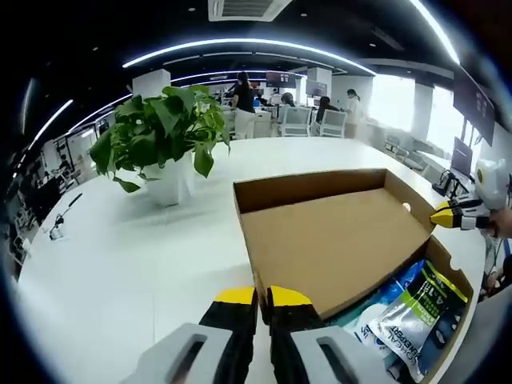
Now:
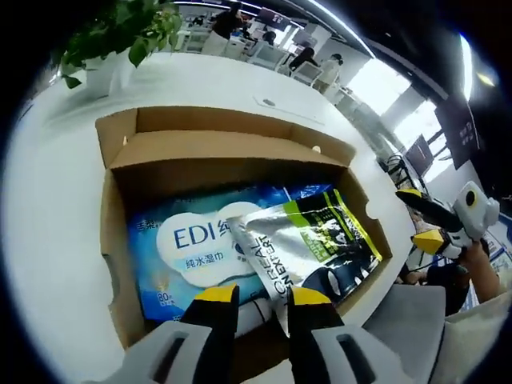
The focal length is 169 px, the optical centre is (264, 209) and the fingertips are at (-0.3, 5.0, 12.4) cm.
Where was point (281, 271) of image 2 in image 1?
[408, 345]
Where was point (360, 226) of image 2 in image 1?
[449, 282]
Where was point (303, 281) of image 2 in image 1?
[422, 345]
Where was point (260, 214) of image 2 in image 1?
[387, 311]
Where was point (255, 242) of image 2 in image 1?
[389, 333]
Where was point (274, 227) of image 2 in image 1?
[398, 316]
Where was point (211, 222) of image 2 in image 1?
[356, 331]
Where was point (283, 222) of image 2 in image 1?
[402, 309]
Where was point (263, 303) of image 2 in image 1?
[394, 369]
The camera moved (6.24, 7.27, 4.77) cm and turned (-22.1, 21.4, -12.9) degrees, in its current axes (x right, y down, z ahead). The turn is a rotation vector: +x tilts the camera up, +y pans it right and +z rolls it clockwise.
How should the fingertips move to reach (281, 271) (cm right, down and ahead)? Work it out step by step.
Match in image 1: (408, 345)
Lens distortion: too large to triangulate
Depth by eye ≈ 13.3 cm
Right of the camera ≈ 1.4 cm
Down from the camera ≈ 5.2 cm
From the fingertips = (right, down, depth) − fingertips = (1.4, 5.2, 13.3) − (-0.3, 5.0, 12.4) = (1.7, 0.2, 0.9) cm
Is that point where the fingertips would close? maybe
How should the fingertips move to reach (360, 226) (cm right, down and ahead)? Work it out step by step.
Match in image 1: (449, 282)
Lens distortion: too large to triangulate
Depth by eye ≈ 19.8 cm
Right of the camera ≈ 12.8 cm
Down from the camera ≈ 2.4 cm
From the fingertips = (right, down, depth) − fingertips = (12.8, 2.4, 19.8) − (-0.3, 5.0, 12.4) = (13.1, -2.6, 7.4) cm
Is that point where the fingertips would close? no
